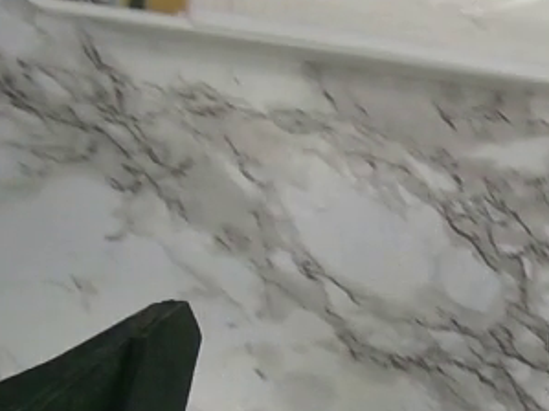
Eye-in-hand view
distance from camera to point (397, 373) (millimeters):
329
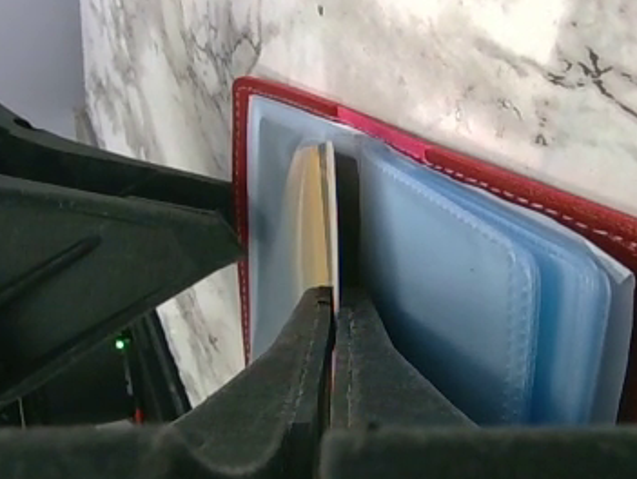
distance from camera to point (356, 91) (millimeters):
156
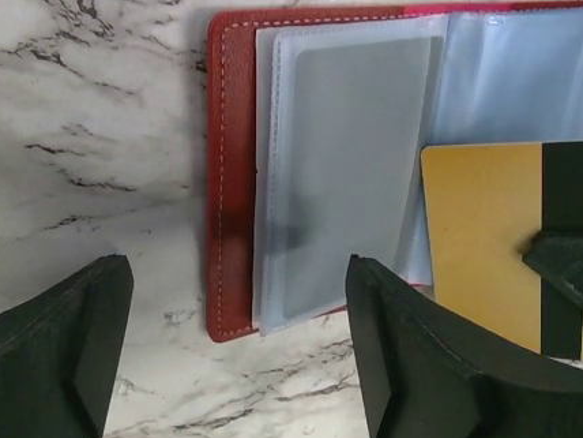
distance from camera to point (221, 123) (millimeters):
138
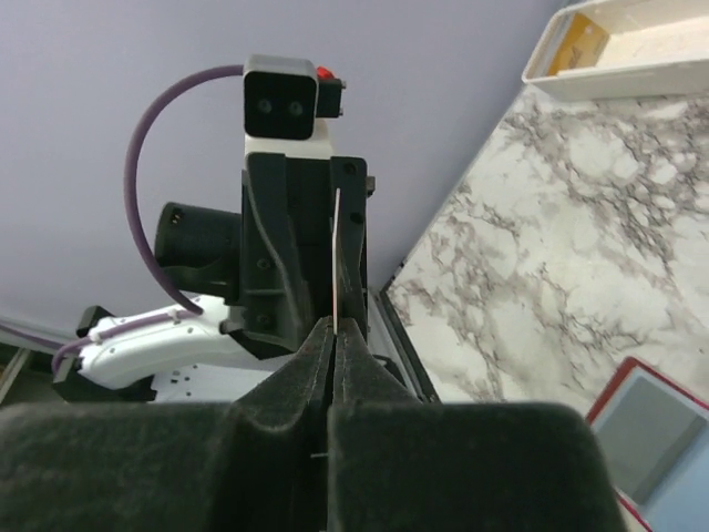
distance from camera to point (502, 111) (millimeters):
716
